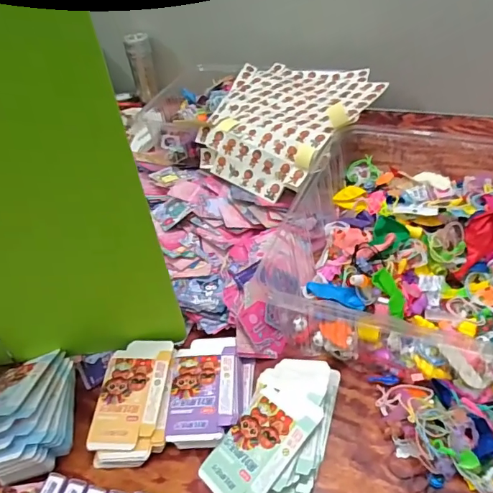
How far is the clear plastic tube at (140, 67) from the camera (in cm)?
128.9
